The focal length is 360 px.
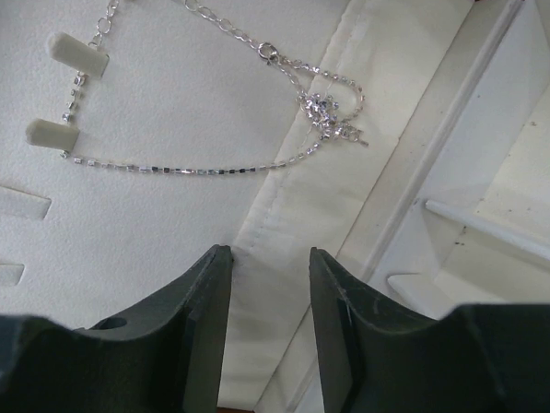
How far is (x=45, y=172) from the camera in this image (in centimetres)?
10.7

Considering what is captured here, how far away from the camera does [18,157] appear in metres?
0.102

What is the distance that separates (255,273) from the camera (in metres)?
0.152

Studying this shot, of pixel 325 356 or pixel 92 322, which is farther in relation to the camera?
pixel 92 322

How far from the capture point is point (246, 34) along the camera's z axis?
116 mm

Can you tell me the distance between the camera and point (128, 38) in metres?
0.102

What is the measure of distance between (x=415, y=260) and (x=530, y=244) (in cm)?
5.3

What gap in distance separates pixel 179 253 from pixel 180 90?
0.058m

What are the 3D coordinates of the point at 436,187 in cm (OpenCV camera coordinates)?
(6.8, -0.8, 15.2)

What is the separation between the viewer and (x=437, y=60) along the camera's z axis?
154mm

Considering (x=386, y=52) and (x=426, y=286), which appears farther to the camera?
(x=426, y=286)

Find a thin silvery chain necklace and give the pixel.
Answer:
(325,112)

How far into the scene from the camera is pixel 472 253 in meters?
0.181

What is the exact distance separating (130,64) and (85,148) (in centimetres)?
2.8

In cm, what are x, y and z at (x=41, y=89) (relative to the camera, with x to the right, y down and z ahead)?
(-6.4, -3.2, 9.9)

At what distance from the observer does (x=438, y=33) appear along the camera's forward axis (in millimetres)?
149

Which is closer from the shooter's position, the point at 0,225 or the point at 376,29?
the point at 0,225

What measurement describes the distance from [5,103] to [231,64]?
0.065 metres
